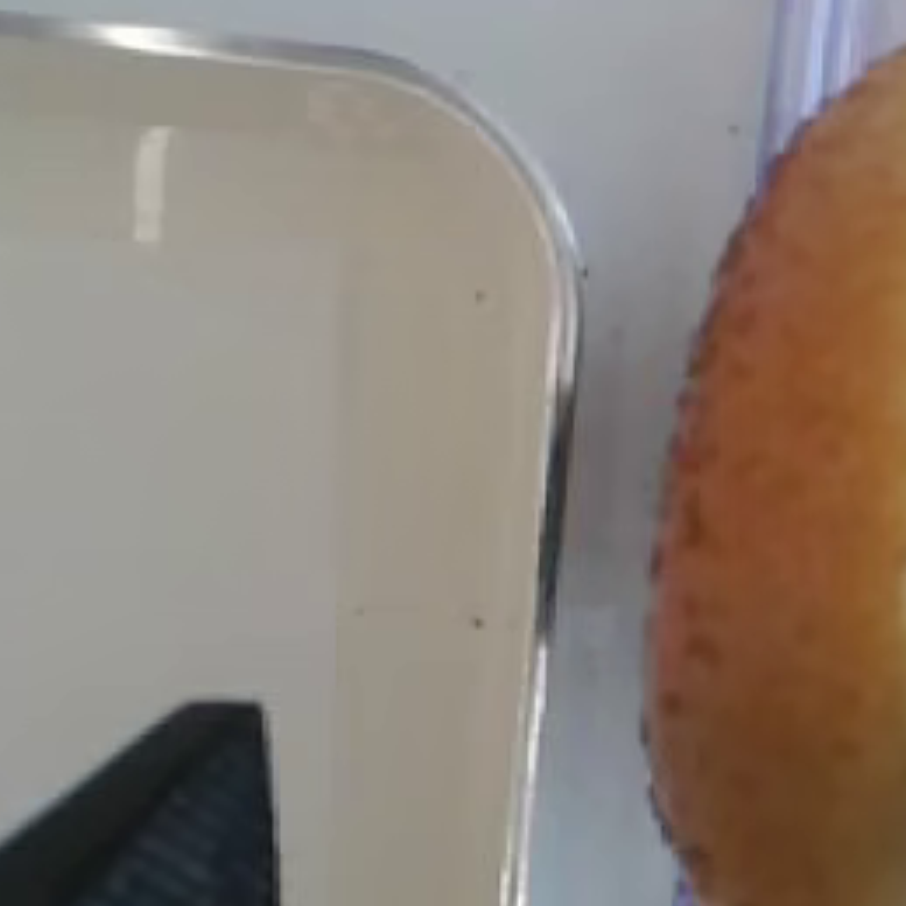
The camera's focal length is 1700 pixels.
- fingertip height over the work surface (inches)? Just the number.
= 4.1
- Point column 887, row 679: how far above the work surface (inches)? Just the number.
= 4.0
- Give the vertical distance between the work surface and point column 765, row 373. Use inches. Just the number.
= 3.5
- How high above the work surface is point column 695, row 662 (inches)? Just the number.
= 3.5
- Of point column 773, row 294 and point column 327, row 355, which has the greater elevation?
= point column 773, row 294
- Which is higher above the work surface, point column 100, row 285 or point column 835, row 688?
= point column 835, row 688
